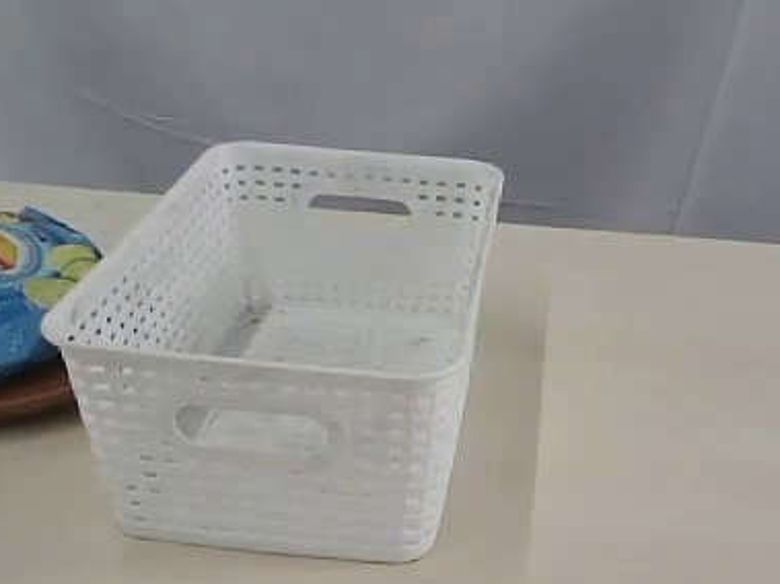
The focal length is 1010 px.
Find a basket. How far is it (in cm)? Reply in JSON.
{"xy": [268, 344], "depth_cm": 52.6}
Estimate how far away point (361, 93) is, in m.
0.97
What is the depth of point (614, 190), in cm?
99.6
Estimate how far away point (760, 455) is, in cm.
46.5
